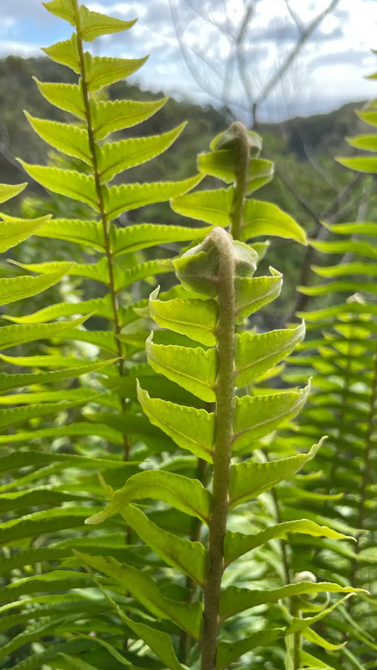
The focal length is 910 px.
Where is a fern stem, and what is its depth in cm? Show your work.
Pixel: (239, 180)
Edges: (235, 239), (242, 123)
Size in pixels = sqrt((242 - 235)**2 + (239 - 123)**2) = 116 px
Real size ~ 5.5 cm
Distance = focal length * real size / size in pixels = 910 * 5.5 / 116 = 43.1 cm
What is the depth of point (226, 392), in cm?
33.9
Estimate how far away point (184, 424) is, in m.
0.344
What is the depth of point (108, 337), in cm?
47.5
